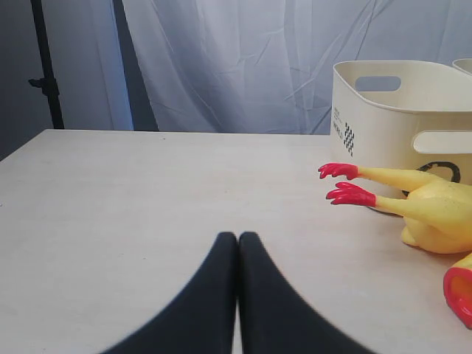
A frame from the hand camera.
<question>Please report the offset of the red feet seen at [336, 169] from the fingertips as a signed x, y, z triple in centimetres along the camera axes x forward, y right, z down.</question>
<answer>(27.1, 10.7, -2.2)</answer>
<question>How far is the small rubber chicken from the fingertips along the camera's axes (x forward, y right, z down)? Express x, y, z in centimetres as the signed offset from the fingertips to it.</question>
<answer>(23.3, 19.1, 1.6)</answer>
